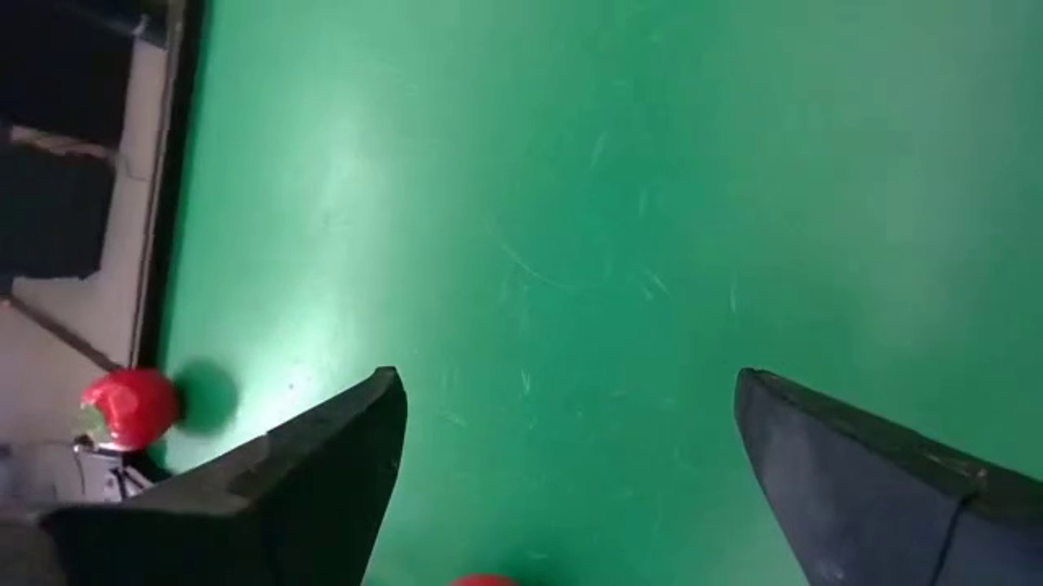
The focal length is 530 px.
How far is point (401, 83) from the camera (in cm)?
35.1
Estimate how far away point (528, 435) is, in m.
0.301
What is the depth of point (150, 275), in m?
0.490
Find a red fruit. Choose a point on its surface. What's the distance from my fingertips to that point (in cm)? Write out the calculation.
Where the fingertips would meet: pixel (575, 390), depth ~ 11.0 cm
Red fruit: pixel (132, 396), depth ~ 43.9 cm
Forward = object depth - fingertip depth = 43.9 - 11.0 = 32.9 cm
Right of the fingertips ~ -34.1 cm
Down from the fingertips ~ 6.4 cm
Total distance = sqrt(forward**2 + right**2 + down**2) = sqrt(32.9**2 + (-34.1)**2 + 6.4**2) = 47.8 cm
